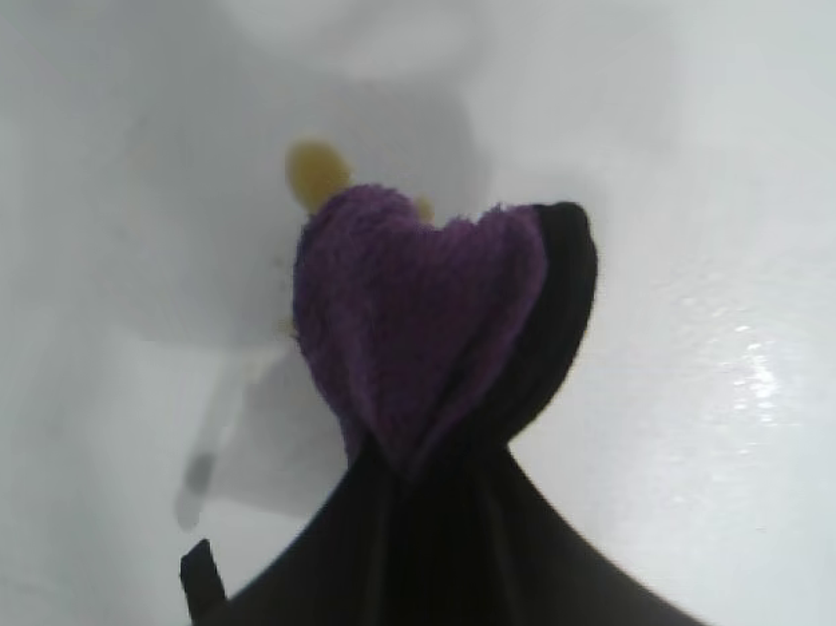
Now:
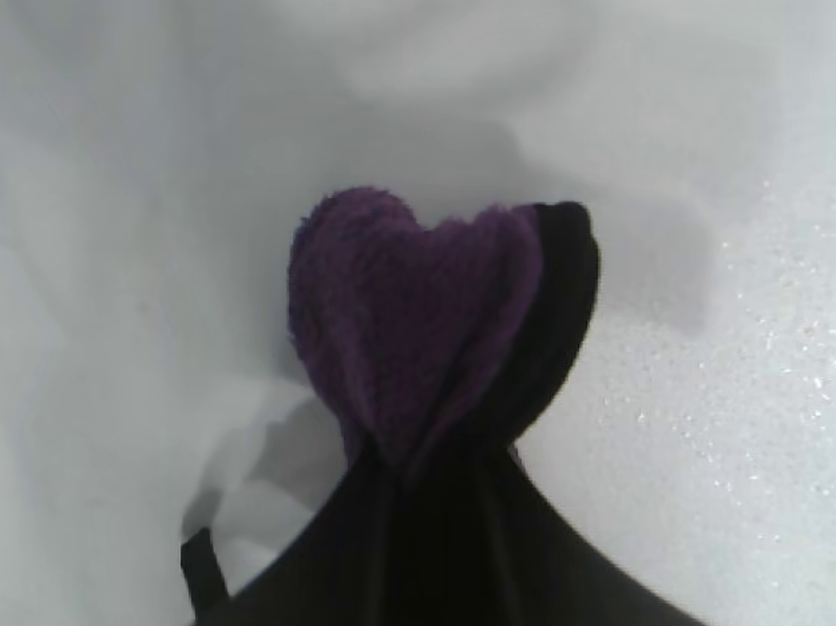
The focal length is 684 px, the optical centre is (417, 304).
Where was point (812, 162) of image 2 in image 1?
[749, 85]
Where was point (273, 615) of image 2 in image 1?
on the gripper
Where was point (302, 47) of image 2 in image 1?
out of view
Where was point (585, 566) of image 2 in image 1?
on the gripper
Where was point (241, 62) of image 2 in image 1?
out of view
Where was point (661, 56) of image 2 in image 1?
out of view
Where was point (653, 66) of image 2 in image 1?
out of view
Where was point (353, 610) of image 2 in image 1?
on the gripper
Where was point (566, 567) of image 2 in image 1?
on the gripper
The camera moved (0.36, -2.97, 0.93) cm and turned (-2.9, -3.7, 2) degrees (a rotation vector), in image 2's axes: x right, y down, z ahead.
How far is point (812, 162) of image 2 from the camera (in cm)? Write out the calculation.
In image 1: (749, 85)
Lens distortion: small
Without the rotation = (749, 85) rotated by (2.9, 3.7, -2) degrees = (803, 25)
Shift in y = 25 - 162 = -137 px
Pixels from centre = 25 - 304 = -279 px
Depth = (focal length * move down - pixels from centre * move ahead) / shift = (684 * (-2.97) - (-279) * 0.93) / (-137) = (-2031.48 - (-259.47)) / (-137) = -1772.01 / (-137) = 12.9 cm
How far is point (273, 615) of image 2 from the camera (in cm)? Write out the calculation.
In image 1: it moves with the camera, so can't triangulate
Estimated depth ≈ 6.7 cm
